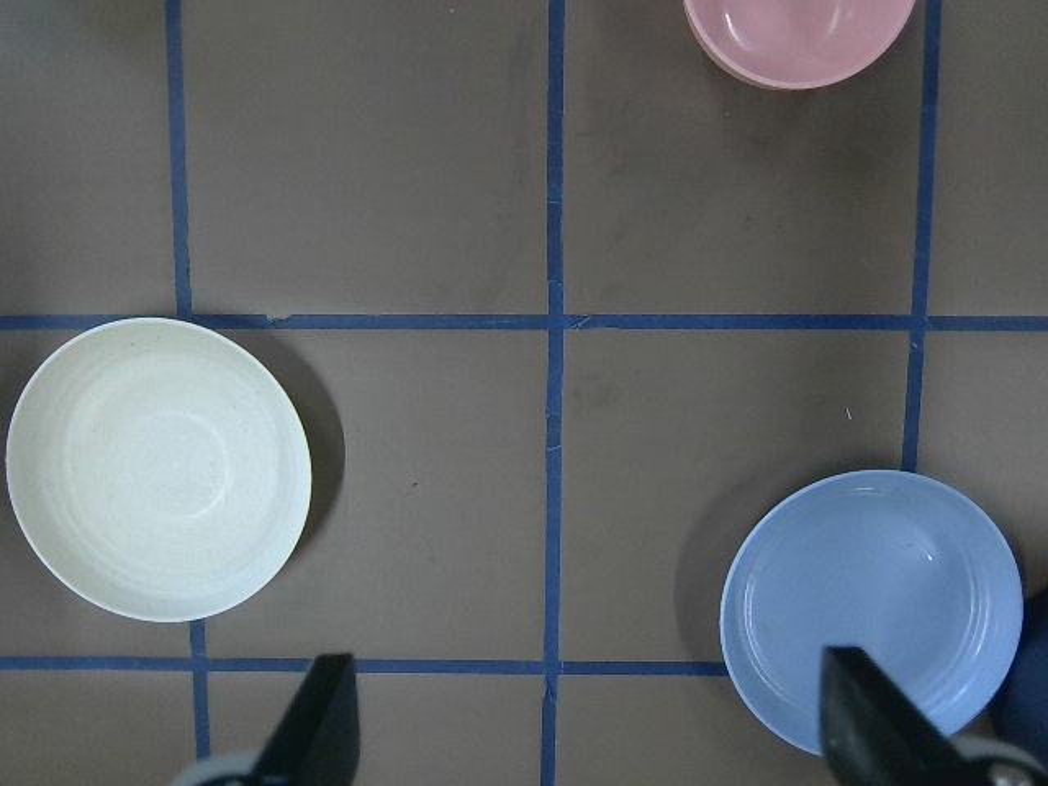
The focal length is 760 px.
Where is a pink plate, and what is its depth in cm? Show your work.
Location: (791, 45)
Endpoints: (701, 44), (891, 44)
Size in the image = 891 - 701 = 190 px
Physical size: about 10.7 cm
Depth = focal length * physical size / size in the image = 760 * 10.7 / 190 = 42.8 cm
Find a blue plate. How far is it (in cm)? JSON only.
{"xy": [881, 560], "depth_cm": 51.4}
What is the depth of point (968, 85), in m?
0.482
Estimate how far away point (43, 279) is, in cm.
50.6
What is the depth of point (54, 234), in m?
0.503
